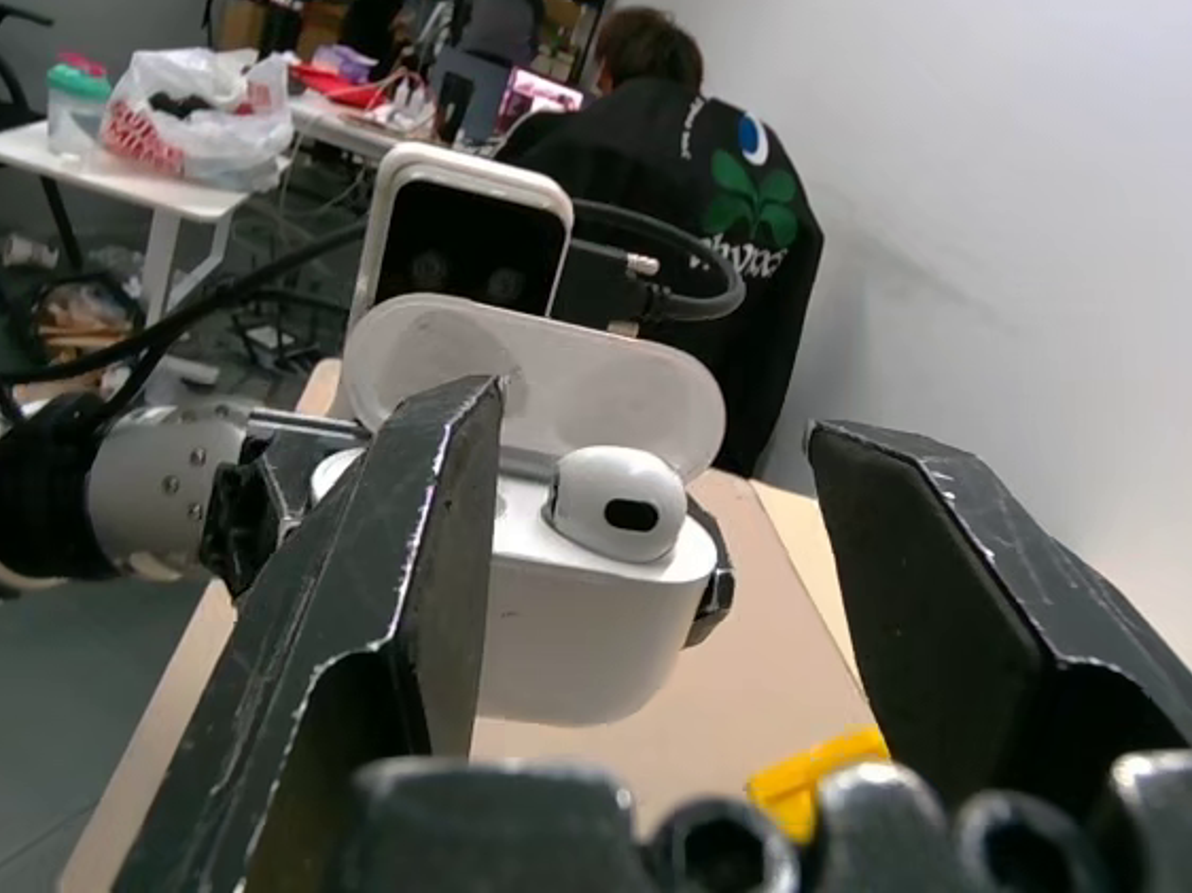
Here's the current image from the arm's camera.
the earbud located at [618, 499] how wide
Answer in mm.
24 mm

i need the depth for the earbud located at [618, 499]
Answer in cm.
14 cm

